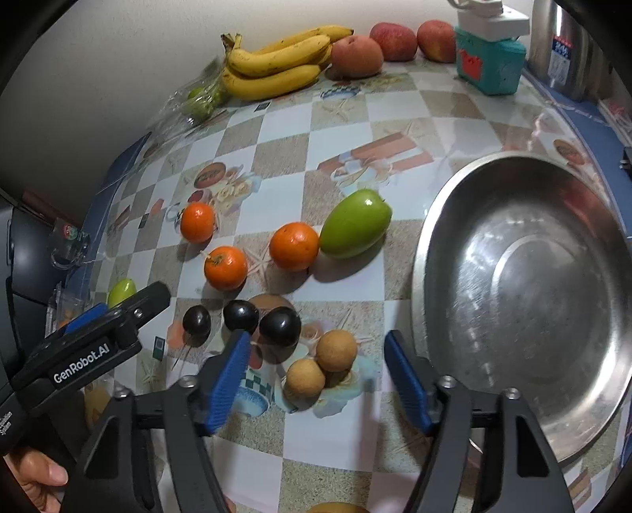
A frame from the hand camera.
Query: Please give distance of the surface at [350, 240] from the surface at [365, 205]. (in meters)
Result: 0.024
Query: Please give distance of the surface at [465, 319] from the surface at [296, 230]. (in meters)
Result: 0.132
Query: Please give distance of the surface at [324, 291] from the surface at [367, 254]. (in meters)
Result: 0.042
